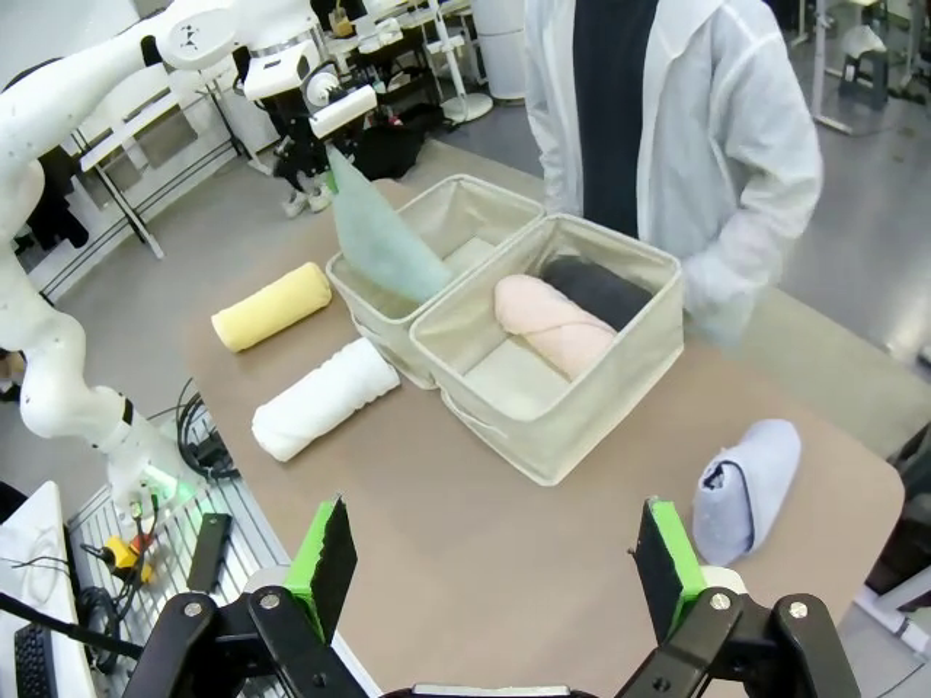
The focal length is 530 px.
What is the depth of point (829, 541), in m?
0.471
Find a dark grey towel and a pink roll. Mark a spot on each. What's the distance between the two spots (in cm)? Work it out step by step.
Dark grey towel: at (592, 287), depth ≈ 68.7 cm
Pink roll: at (570, 338), depth ≈ 64.0 cm
Difference across the image ≈ 8.1 cm
Depth difference = 68.7 - 64.0 = 4.7 cm
Straight-line distance = √(difference across the image² + depth difference²) = √(8.1² + 4.7²) = 9.4 cm
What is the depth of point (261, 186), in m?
3.410
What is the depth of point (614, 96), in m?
0.609
